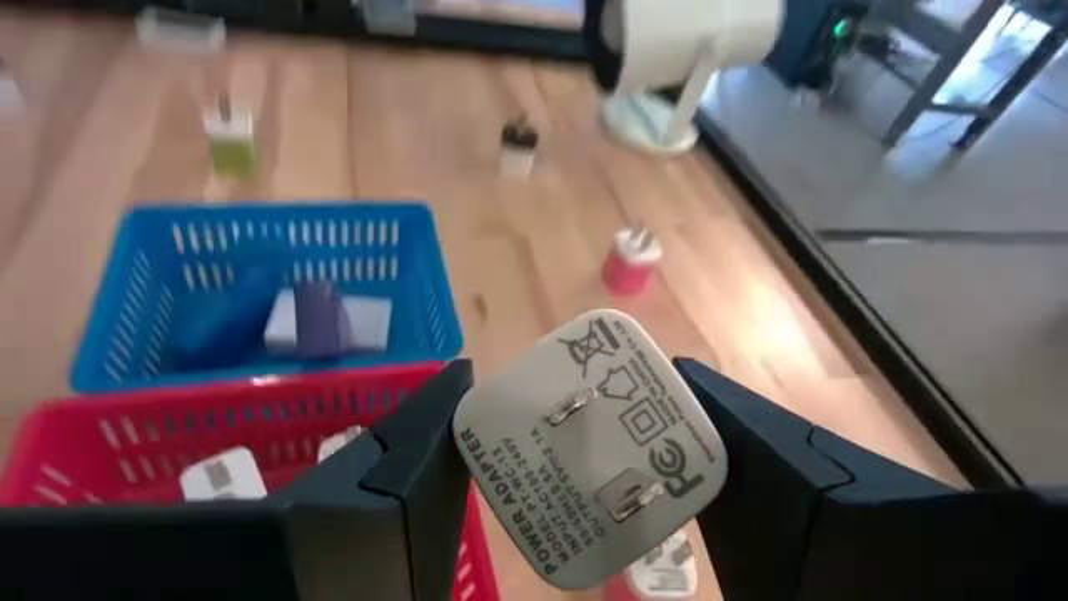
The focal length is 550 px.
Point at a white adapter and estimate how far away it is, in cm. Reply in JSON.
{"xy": [588, 443], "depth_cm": 7.7}
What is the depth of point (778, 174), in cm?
241.1
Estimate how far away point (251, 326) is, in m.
0.288
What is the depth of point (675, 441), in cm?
7.6
